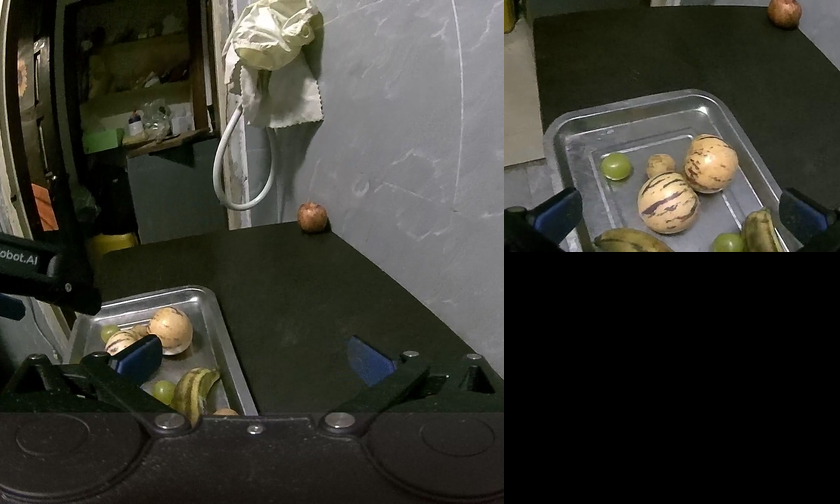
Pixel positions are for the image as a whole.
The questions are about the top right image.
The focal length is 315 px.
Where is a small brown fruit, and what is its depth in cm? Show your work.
Position in the image: (660, 165)
Edges: (646, 168), (673, 159)
Apparent size = sqrt((673 - 646)**2 + (168 - 159)**2) = 28 px
Real size ~ 2.6 cm
Depth = focal length * real size / apparent size = 315 * 2.6 / 28 = 29.2 cm
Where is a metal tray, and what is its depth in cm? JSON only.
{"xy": [576, 126], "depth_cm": 31.1}
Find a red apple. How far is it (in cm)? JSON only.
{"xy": [783, 11], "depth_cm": 52.1}
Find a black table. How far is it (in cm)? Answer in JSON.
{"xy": [678, 59], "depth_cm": 42.6}
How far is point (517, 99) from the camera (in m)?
1.22
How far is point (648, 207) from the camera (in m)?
0.24
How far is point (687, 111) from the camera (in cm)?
36.3
